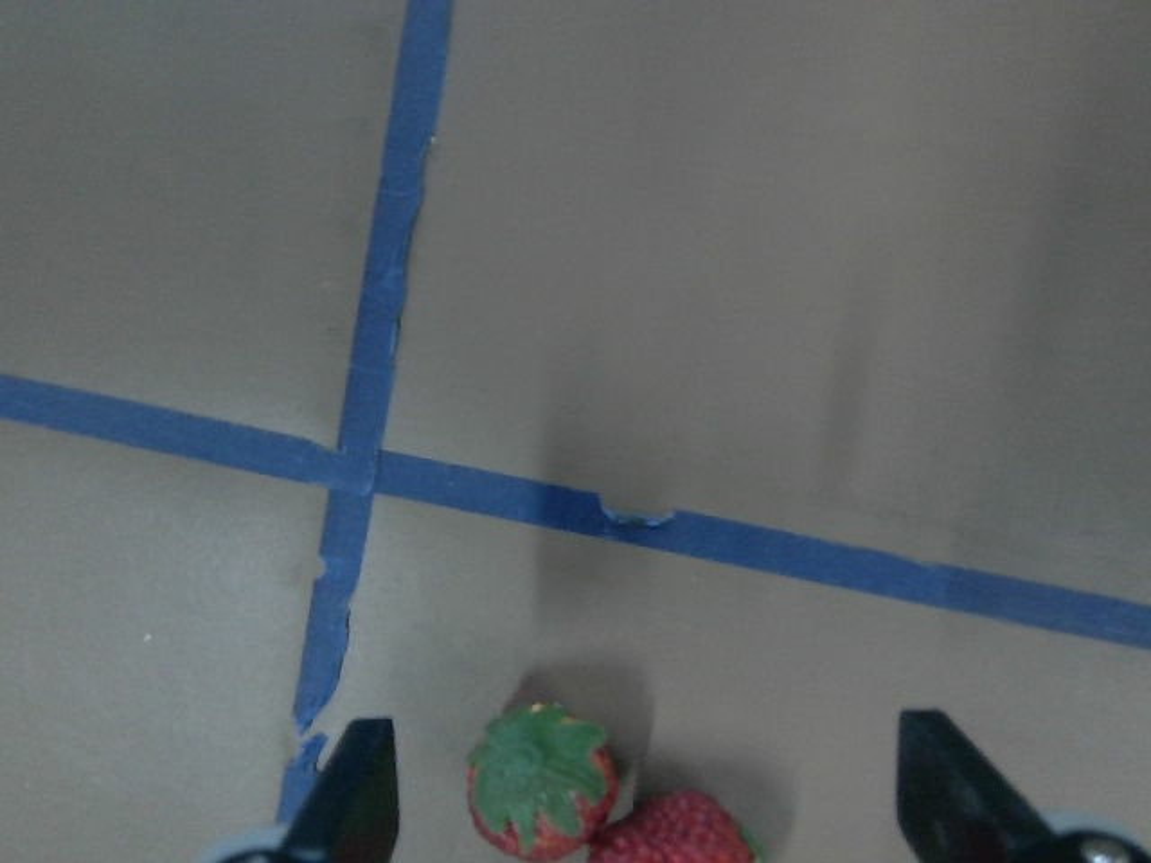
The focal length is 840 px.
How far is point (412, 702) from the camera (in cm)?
19.0
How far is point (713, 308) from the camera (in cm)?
17.4
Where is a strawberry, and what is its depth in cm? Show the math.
Pixel: (542, 772)
Endpoints: (468, 782), (617, 782)
Size in the image = 617 - 468 = 149 px
True size: about 3.0 cm
Depth = focal length * true size / size in the image = 840 * 3.0 / 149 = 16.9 cm
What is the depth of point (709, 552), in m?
0.182
